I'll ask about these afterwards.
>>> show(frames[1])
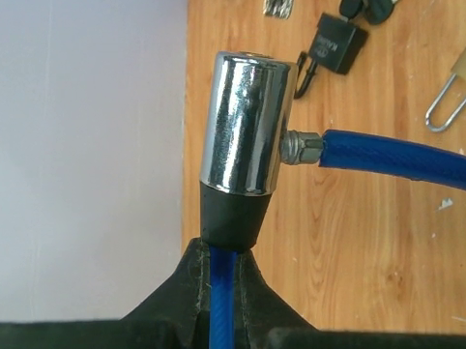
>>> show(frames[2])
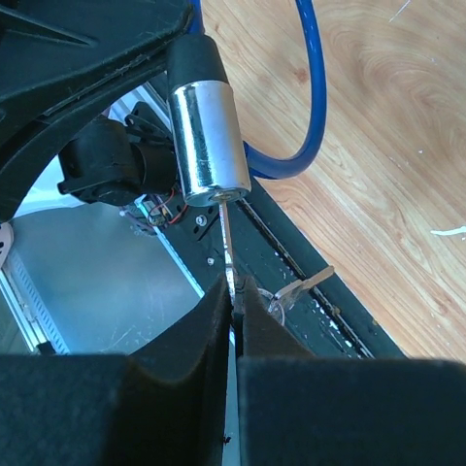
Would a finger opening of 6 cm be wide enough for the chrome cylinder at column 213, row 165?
yes
